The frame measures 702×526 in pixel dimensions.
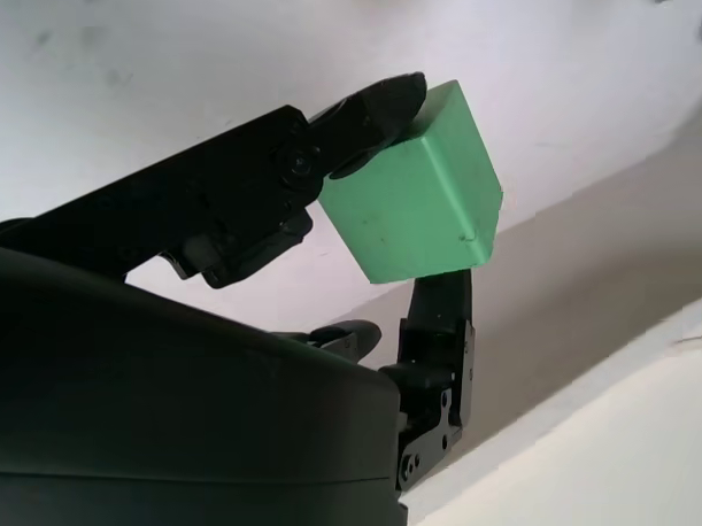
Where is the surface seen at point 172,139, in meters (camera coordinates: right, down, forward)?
(-0.113, -0.079, 0.289)

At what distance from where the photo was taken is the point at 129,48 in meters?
0.231

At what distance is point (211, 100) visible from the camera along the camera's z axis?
0.280m

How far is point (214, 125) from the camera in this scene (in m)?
0.296

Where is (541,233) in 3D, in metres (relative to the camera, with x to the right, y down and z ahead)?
(0.348, -0.054, 0.816)

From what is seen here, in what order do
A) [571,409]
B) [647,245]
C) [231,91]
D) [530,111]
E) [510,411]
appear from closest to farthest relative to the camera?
1. [231,91]
2. [530,111]
3. [571,409]
4. [510,411]
5. [647,245]

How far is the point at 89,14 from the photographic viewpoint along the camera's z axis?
21.0 cm

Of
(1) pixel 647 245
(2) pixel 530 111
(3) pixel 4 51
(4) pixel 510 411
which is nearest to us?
(3) pixel 4 51

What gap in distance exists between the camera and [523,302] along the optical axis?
85.5 centimetres

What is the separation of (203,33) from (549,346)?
80.9 centimetres

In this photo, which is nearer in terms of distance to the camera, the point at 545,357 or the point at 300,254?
the point at 300,254

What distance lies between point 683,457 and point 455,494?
0.471 metres

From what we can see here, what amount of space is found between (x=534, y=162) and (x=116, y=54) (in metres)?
0.508

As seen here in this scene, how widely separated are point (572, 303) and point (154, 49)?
85.6 cm

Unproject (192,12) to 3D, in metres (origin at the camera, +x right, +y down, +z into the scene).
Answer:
(-0.080, -0.128, 0.230)

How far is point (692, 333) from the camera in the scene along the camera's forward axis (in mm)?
737

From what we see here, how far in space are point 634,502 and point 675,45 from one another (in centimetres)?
71.0

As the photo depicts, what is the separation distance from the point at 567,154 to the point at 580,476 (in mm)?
549

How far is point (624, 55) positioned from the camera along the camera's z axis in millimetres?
469

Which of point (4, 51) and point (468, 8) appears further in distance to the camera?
point (468, 8)

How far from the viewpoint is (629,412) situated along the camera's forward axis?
793 mm

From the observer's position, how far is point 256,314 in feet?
1.806

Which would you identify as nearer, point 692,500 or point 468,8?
point 468,8
